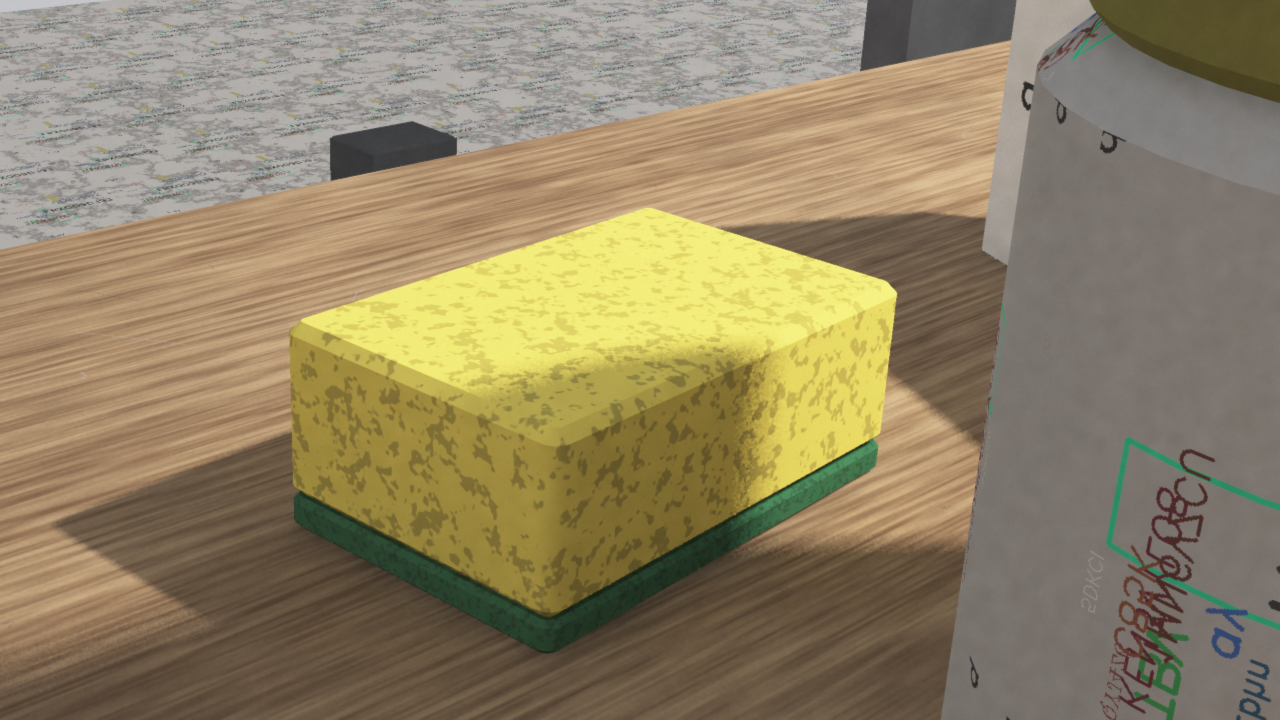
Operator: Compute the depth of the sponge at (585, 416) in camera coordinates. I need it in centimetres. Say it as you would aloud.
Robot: Twenty-six centimetres
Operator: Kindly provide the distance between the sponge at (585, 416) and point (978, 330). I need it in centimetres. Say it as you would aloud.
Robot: Seventeen centimetres
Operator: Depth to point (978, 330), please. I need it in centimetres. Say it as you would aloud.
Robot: Forty-one centimetres
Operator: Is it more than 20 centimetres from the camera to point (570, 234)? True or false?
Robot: True
